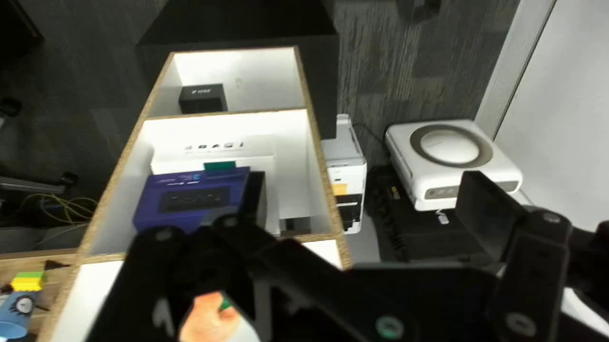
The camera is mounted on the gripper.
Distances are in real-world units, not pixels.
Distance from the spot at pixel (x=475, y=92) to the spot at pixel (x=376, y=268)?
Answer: I'd say 140.8 centimetres.
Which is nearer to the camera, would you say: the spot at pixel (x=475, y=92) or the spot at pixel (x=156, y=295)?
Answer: The spot at pixel (x=156, y=295) is nearer.
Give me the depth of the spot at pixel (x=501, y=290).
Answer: I'd estimate 7.5 centimetres.
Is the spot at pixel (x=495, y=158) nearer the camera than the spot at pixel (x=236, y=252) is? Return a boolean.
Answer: False
